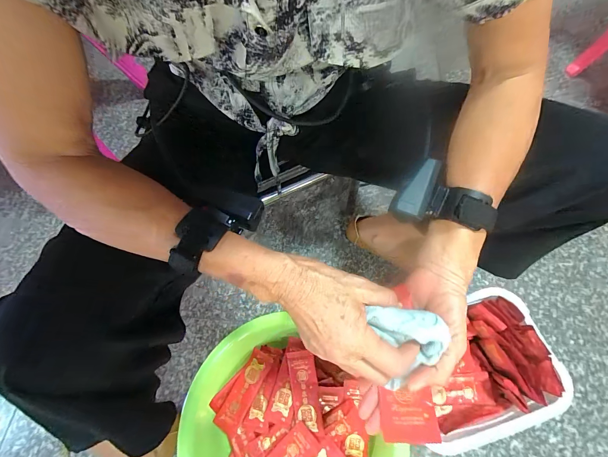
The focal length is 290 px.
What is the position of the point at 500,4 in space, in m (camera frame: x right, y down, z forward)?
(0.149, -0.169, 0.219)

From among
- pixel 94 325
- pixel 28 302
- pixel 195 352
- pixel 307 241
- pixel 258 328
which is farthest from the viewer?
pixel 307 241

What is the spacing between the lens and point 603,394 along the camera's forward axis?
1.689ft

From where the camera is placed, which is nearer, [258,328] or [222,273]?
[222,273]

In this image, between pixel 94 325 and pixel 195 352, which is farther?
pixel 195 352

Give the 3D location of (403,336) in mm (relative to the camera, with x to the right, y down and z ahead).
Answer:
(88, 96, 258)

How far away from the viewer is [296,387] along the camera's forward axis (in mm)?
487

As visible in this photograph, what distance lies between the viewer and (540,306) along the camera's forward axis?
58.5 centimetres

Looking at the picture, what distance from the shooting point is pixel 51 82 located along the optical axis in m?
0.266

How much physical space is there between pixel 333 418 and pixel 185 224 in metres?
0.406

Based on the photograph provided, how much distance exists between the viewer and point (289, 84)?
13.38 inches

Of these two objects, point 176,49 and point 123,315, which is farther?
point 123,315

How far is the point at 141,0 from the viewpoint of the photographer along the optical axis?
20.7 cm

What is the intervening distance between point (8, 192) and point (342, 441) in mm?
926

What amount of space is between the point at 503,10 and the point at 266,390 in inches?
22.31

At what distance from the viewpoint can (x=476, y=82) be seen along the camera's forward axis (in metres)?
0.298

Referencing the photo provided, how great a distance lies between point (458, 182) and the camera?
29.6cm

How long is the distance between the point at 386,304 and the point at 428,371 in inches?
2.84

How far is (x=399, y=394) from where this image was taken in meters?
0.270

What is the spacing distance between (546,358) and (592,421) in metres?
0.202

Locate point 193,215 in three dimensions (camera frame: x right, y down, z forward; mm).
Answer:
(-97, -12, 256)

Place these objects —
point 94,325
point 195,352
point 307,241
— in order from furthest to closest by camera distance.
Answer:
point 307,241 > point 195,352 > point 94,325

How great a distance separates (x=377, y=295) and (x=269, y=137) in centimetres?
22.5
